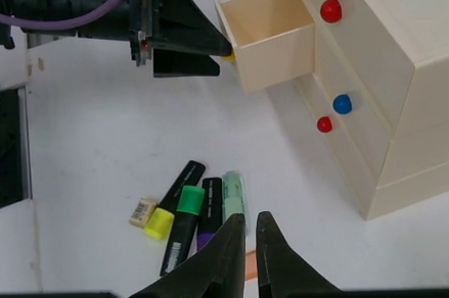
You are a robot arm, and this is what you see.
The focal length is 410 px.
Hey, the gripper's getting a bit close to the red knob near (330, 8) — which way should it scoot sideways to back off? Left.
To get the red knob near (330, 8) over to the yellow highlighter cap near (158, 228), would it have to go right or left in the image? Left.
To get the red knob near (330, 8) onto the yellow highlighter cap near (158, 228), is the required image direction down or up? Down.
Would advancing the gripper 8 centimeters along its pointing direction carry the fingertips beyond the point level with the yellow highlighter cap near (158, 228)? No.
